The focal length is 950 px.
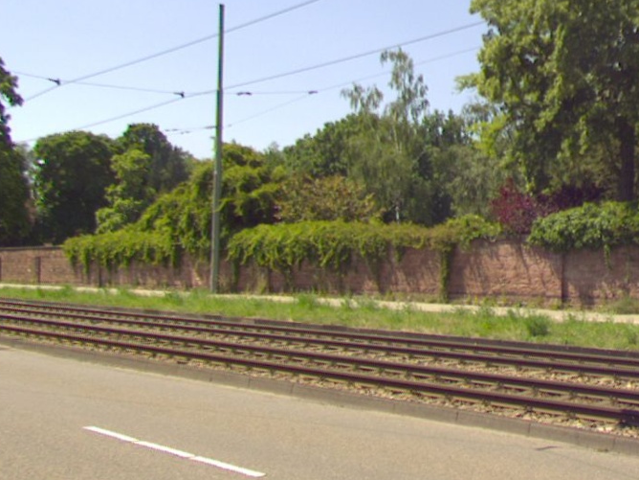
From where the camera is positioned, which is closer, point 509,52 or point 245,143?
point 509,52

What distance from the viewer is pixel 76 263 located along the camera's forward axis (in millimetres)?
53288

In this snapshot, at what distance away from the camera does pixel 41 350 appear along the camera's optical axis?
17.8 meters

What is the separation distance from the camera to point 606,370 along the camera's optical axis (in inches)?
499

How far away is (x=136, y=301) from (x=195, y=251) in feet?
34.7

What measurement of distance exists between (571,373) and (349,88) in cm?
4740

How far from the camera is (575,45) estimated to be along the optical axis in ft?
83.2

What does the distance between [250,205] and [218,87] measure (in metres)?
4.87

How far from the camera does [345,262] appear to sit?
3459cm

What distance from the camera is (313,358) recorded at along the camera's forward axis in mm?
15608

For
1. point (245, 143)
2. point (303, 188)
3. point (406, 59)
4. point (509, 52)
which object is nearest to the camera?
point (509, 52)

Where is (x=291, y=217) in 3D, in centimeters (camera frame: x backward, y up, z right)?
(-3911, 89, -98)

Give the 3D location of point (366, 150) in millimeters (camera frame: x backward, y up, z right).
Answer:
(-55570, 4956, 2815)

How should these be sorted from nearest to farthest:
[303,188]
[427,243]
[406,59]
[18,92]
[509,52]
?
[509,52] < [427,243] < [303,188] < [406,59] < [18,92]

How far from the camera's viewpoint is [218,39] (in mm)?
41112

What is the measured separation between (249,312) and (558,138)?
10217 millimetres

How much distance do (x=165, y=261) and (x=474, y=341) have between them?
29517 mm

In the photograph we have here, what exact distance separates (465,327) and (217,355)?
561 cm

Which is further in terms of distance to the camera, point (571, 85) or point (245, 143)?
point (245, 143)

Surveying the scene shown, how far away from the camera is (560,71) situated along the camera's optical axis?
25.8 meters

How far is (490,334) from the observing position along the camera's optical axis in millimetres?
18102

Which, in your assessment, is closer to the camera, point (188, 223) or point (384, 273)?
point (384, 273)

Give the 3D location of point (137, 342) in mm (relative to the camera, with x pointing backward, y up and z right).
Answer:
(-18197, -1788, -3130)
